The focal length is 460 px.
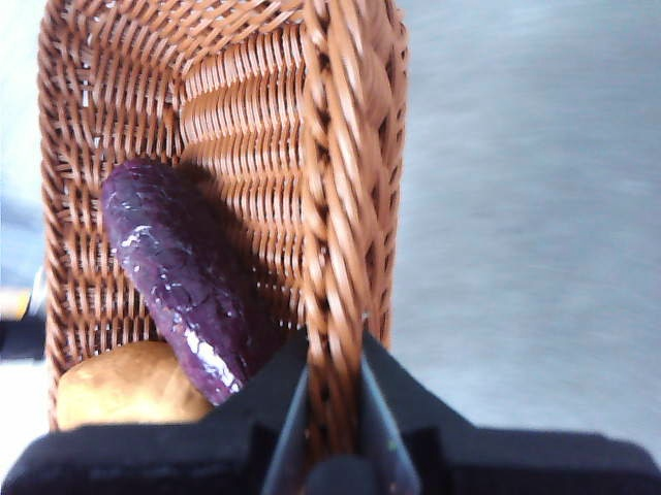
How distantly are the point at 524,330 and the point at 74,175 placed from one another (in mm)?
304

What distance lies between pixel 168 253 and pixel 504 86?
0.305m

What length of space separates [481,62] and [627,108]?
11.4 centimetres

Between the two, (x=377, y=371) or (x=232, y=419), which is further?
(x=377, y=371)

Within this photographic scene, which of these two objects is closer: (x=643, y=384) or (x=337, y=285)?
(x=337, y=285)

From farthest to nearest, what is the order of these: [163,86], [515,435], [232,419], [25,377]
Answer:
[25,377] > [163,86] > [232,419] > [515,435]

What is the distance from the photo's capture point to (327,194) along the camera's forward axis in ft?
0.351

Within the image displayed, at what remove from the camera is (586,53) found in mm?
351

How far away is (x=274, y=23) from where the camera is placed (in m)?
0.197

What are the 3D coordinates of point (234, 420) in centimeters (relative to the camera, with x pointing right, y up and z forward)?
(-1.8, -3.0, 8.0)

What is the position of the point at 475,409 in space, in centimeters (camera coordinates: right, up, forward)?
(10.3, -12.4, 35.3)

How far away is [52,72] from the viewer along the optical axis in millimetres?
214

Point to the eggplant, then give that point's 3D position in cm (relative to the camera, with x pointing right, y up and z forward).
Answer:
(185,278), at (-5.7, -1.2, 17.5)

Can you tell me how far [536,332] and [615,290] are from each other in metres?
0.060

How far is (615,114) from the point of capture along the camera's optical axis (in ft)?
1.106

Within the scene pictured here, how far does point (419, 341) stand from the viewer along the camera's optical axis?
0.376m

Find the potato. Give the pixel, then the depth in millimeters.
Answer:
(124, 386), 181 millimeters

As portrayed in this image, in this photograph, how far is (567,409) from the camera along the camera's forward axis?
1.075 ft

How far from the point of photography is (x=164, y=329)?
17.1cm
